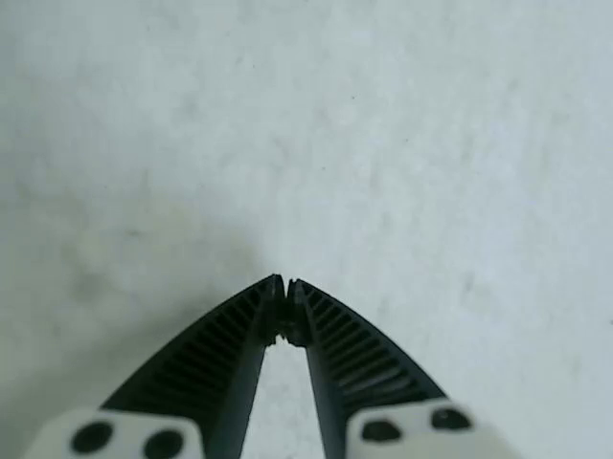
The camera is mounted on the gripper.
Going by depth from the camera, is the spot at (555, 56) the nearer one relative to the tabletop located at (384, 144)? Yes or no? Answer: no
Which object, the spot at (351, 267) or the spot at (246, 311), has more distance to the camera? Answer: the spot at (351, 267)
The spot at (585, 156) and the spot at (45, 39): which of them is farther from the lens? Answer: the spot at (585, 156)
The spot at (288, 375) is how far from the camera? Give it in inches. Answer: 6 inches
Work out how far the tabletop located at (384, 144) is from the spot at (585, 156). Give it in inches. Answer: 4 inches
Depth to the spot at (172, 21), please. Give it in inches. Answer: 5 inches
